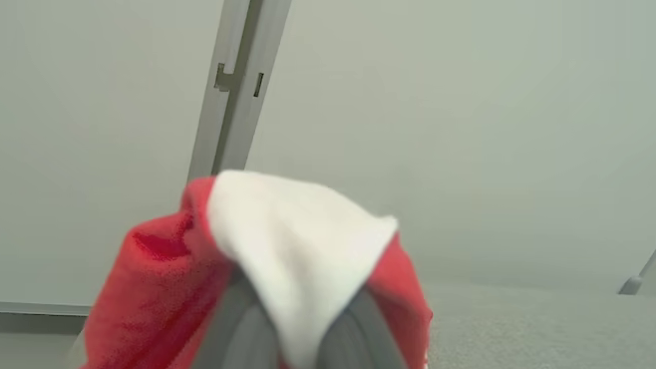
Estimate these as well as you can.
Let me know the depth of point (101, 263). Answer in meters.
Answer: About 0.719 m
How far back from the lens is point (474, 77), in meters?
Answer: About 0.747 m
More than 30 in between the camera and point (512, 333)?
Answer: Nope
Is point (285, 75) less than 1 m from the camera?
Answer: Yep
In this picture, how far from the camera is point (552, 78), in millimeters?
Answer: About 780 mm
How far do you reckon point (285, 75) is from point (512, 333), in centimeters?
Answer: About 42.9 cm
